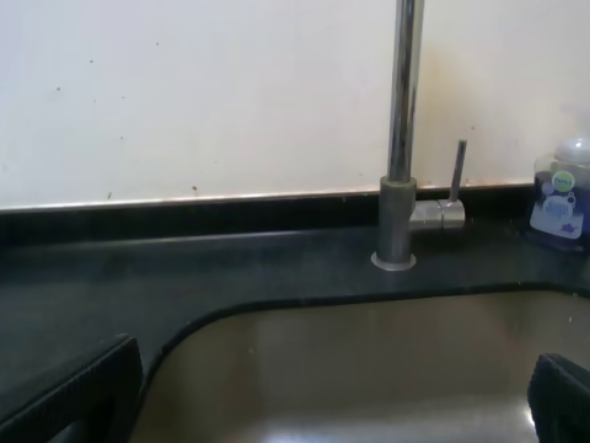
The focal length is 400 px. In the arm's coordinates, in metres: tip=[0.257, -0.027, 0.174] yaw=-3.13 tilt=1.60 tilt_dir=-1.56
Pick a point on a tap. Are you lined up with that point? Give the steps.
Tap: at (405, 135)
Where the gripper would land if it went straight down: below the image
Offset right in the image ≈ 0.056 m
Offset up in the image ≈ 0.286 m
Image right, in the arm's axes = (cos(yaw), sin(yaw)) = (cos(-3.13), sin(-3.13)) = (-1.000, -0.012)
Image up, in the arm's axes = (-sin(yaw), cos(yaw)) = (0.012, -1.000)
Move = offset right * image right + offset up * image up = 0.056 * (-1.000, -0.012) + 0.286 * (0.012, -1.000) = (-0.053, -0.287) m
Goal = tip + move = (0.257, -0.027) + (-0.053, -0.287) = (0.204, -0.314) m
Length of the move = sqrt((-0.053)^2 + (-0.287)^2) = 0.292 m
Lined up (within 0.02 m)? 0.292 >= 0.02, so no
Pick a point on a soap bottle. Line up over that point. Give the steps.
Soap bottle: at (570, 196)
Where the gripper would land if it went straight down: below the image
Offset right in the image ≈ 0.236 m
Offset up in the image ≈ 0.318 m
Image right, in the arm's axes = (cos(yaw), sin(yaw)) = (cos(-3.13), sin(-3.13)) = (-1.000, -0.012)
Image up, in the arm's axes = (-sin(yaw), cos(yaw)) = (0.012, -1.000)
Move = offset right * image right + offset up * image up = 0.236 * (-1.000, -0.012) + 0.318 * (0.012, -1.000) = (-0.232, -0.321) m
Goal = tip + move = (0.257, -0.027) + (-0.232, -0.321) = (0.025, -0.348) m
Length of the move = sqrt((-0.232)^2 + (-0.321)^2) = 0.396 m
Lined up to begin with (within 0.02 m)? 0.396 >= 0.02, so no
